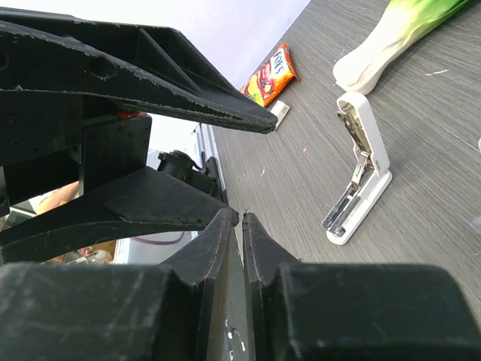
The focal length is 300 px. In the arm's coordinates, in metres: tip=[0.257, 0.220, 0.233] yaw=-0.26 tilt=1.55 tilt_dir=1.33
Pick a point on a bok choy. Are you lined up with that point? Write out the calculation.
Bok choy: at (406, 20)
Spot straight below the gripper: (236, 215)
Offset right in the image ≈ 0.116 m
Offset up in the image ≈ 0.288 m
Image right, in the arm's axes = (cos(yaw), sin(yaw)) = (cos(-0.26), sin(-0.26)) = (0.966, -0.257)
Image up, in the arm's axes = (-sin(yaw), cos(yaw)) = (0.257, 0.966)
Move = offset right × image right + offset up × image up = 0.116 × (0.966, -0.257) + 0.288 × (0.257, 0.966) = (0.186, 0.248) m
Target = tip + move = (0.257, 0.220) + (0.186, 0.248) = (0.443, 0.468) m
Distance to move = √(0.186² + 0.248²) = 0.310 m
Lined up (within 0.02 m)? 0.310 ≥ 0.02, so no
